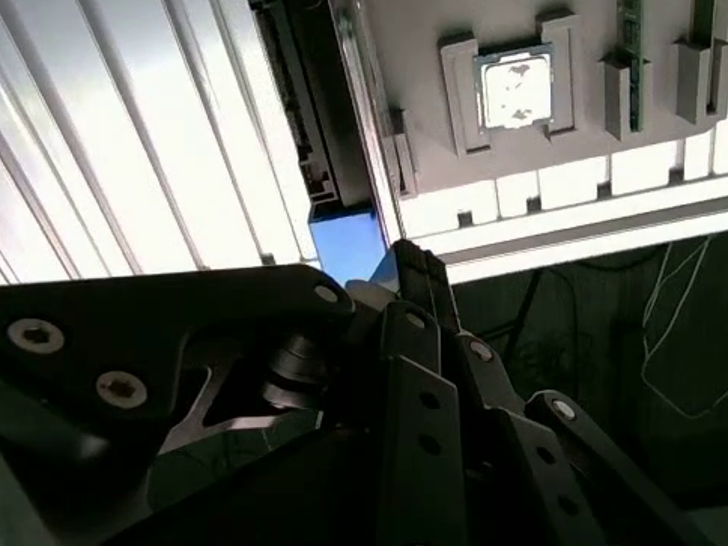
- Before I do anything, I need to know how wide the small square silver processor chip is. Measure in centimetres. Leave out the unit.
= 3.5
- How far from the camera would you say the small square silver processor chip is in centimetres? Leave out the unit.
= 28.4
